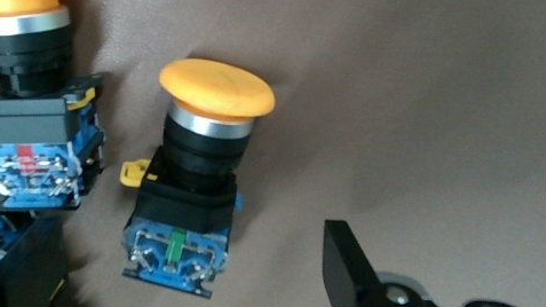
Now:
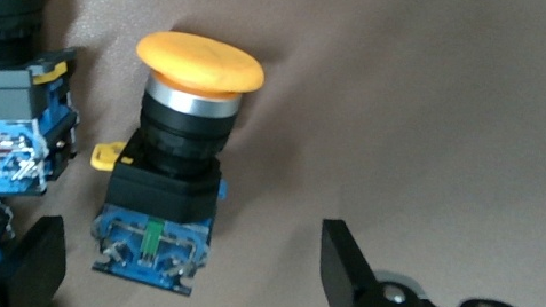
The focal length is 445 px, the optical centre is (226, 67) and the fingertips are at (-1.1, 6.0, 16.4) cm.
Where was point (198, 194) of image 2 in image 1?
[217, 207]
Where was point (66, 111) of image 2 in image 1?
[95, 131]
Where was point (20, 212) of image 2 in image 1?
[52, 222]
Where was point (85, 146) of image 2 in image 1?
[111, 161]
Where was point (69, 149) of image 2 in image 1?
[97, 165]
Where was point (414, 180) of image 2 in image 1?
[414, 177]
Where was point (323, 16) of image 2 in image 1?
[329, 28]
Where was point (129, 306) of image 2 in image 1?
out of view
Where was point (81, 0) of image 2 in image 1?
[106, 30]
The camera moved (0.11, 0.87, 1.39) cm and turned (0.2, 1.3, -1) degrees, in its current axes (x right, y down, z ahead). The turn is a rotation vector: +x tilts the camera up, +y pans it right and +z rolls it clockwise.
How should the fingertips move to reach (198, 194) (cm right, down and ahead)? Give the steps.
Same point in image 1: (217, 207)
Lens distortion: small
Without the rotation = (217, 207) rotated by (-0.2, -1.3, 1) degrees = (204, 209)
Parallax in y = 209 - 194 = 15 px
Pixels from centre = 209 - 67 = 142 px
Depth = (focal length * move down - pixels from centre * move ahead) / parallax = (445 * 0.87 - 142 * 1.39) / 15 = (387.15 - 197.38) / 15 = 189.77 / 15 = 12.7 cm
Right of the camera = (x - centre x) * depth / focal length = (198 - 226) * 12.7 / 445 = -0.8 cm
Down from the camera = (y - centre y) * depth / focal length = (194 - 67) * 12.7 / 445 = 3.6 cm
Offset = (right, down, depth) - fingertips = (-0.8, 3.6, 12.7) - (-1.1, 6.0, 16.4) = (0.3, -2.4, -3.7) cm
Between the fingers? no
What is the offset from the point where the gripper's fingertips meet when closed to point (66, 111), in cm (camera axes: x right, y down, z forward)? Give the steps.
Same point in image 1: (95, 131)
Lens distortion: small
Without the rotation = (95, 131) rotated by (-0.2, -1.3, 1) degrees = (83, 131)
Parallax in y = 131 - 111 = 20 px
Pixels from centre = 131 - 67 = 64 px
Depth = (focal length * move down - pixels from centre * move ahead) / parallax = (445 * 0.87 - 64 * 1.39) / 20 = (387.15 - 88.96) / 20 = 298.19 / 20 = 14.9 cm
Right of the camera = (x - centre x) * depth / focal length = (66 - 226) * 14.9 / 445 = -5.4 cm
Down from the camera = (y - centre y) * depth / focal length = (111 - 67) * 14.9 / 445 = 1.5 cm
Offset = (right, down, depth) - fingertips = (-5.4, 1.5, 14.9) - (-1.1, 6.0, 16.4) = (-4.3, -4.5, -1.5) cm
Between the fingers? no
